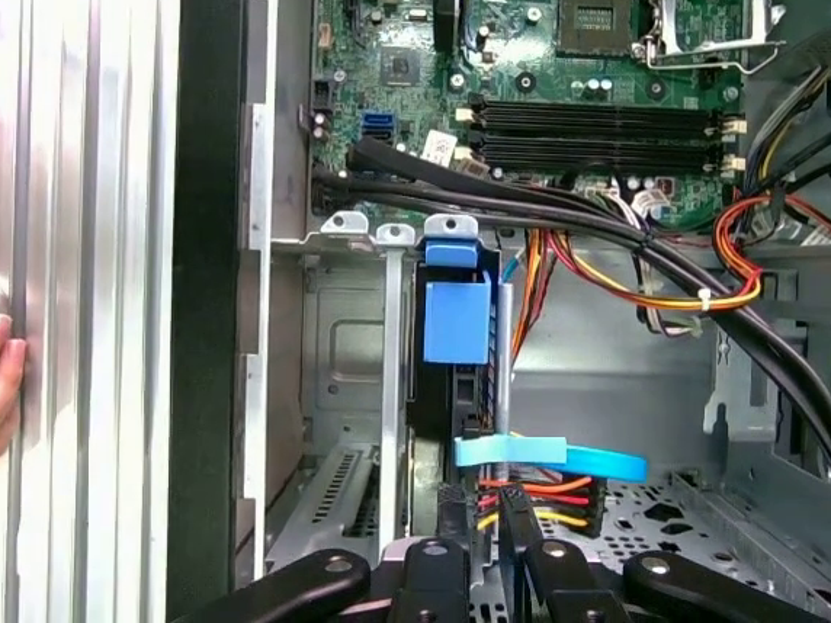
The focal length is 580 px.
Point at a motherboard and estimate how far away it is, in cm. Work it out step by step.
Position in the image: (480, 48)
Opposite edges: (314, 58), (741, 78)
Size in the image = sqrt((741 - 314)**2 + (78 - 58)**2) = 427 px
Real size ~ 24.3 cm
Depth = focal length * real size / size in the image = 580 * 24.3 / 427 = 33.0 cm
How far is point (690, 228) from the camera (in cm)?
32.7
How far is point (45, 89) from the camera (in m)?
0.338
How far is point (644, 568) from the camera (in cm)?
10.7
